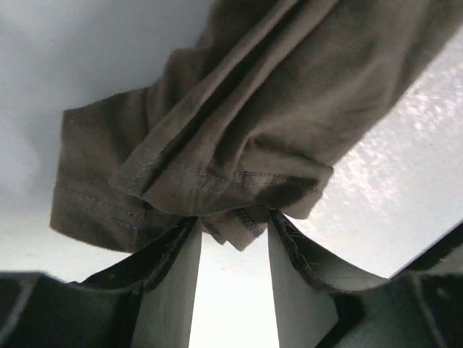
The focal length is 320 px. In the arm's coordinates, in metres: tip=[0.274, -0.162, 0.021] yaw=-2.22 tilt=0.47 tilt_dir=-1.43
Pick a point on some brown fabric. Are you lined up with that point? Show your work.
Brown fabric: at (215, 145)
Where the gripper would land: (231, 215)
Offset right in the picture ≈ -0.006 m
Offset up in the picture ≈ 0.037 m
Picture right, in the arm's axes = (cos(yaw), sin(yaw)) = (cos(-2.22), sin(-2.22)) = (-0.605, -0.797)
Picture up, in the arm's axes = (-sin(yaw), cos(yaw)) = (0.797, -0.605)
Move = offset right × picture right + offset up × picture up = -0.006 × (-0.605, -0.797) + 0.037 × (0.797, -0.605) = (0.033, -0.018) m
Target = tip + move = (0.274, -0.162) + (0.033, -0.018) = (0.307, -0.180) m
Distance to move = √(0.033² + (-0.018)²) = 0.038 m
Lined up (within 0.02 m)? 0.038 ≥ 0.02, so no
